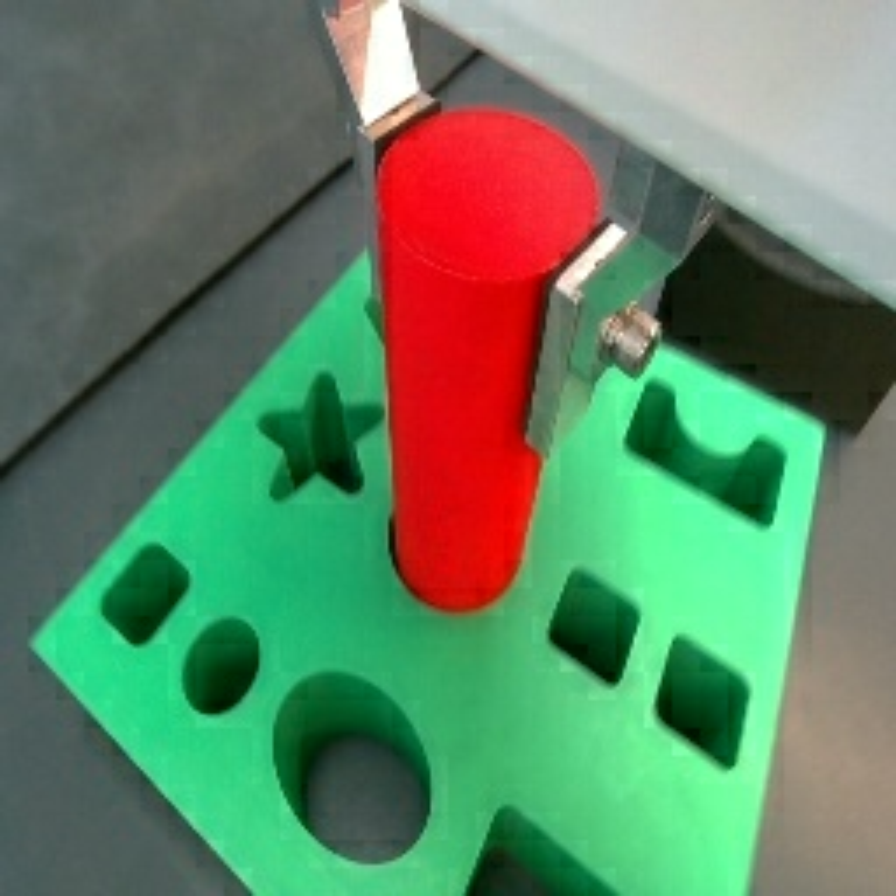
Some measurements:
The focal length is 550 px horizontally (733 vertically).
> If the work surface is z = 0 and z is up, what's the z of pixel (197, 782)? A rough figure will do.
5 centimetres
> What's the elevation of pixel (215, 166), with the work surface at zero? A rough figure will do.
4 centimetres
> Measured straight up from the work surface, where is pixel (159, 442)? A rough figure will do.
0 centimetres
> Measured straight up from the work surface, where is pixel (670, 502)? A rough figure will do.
5 centimetres
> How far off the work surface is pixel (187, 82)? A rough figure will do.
7 centimetres
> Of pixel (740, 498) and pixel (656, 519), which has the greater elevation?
pixel (656, 519)
